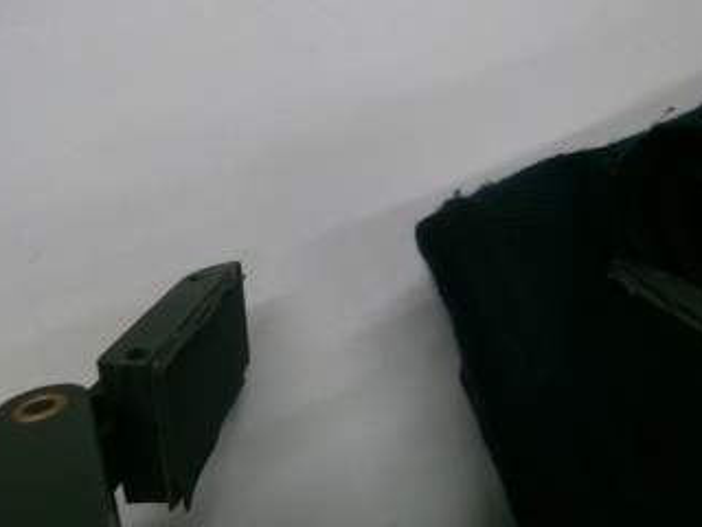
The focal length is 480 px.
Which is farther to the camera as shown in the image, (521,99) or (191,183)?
(521,99)

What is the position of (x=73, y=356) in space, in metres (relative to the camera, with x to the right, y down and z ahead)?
(-0.059, 0.020, 0.103)

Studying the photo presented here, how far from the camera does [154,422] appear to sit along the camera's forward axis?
63mm

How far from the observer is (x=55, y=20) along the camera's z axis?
16.0 centimetres

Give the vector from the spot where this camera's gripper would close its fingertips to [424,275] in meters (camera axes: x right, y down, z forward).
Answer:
(0.004, -0.005, 0.004)

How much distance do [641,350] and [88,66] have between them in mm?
166

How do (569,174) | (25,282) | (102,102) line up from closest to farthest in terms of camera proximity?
1. (569,174)
2. (25,282)
3. (102,102)

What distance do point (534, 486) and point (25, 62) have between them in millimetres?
178

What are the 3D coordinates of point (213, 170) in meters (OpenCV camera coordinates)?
(-0.037, -0.025, 0.131)

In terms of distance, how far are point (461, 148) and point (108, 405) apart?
0.112 meters

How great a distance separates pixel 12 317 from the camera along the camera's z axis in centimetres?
10.7

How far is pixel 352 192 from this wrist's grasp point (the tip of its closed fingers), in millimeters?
34

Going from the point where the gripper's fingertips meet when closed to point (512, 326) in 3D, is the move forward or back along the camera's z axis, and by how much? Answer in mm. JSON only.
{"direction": "back", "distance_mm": 34}

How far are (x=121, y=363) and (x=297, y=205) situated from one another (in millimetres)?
72

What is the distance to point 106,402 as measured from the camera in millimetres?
63

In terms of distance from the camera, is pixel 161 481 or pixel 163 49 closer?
pixel 161 481

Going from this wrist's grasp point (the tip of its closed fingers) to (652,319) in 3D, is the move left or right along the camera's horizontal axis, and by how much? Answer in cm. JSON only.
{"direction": "right", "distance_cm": 3.3}

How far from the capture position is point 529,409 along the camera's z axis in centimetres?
7.3

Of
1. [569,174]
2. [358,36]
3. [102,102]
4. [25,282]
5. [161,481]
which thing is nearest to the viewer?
[161,481]

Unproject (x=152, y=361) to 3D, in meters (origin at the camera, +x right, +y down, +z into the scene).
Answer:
(-0.025, 0.012, 0.061)

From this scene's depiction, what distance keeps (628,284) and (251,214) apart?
0.087m

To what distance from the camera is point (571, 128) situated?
145mm

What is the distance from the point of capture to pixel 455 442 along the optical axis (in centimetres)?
9.7

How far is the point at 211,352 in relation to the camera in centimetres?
7.6

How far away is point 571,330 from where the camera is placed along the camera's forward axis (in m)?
0.080

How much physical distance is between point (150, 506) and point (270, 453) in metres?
0.023

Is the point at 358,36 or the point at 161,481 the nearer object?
the point at 161,481
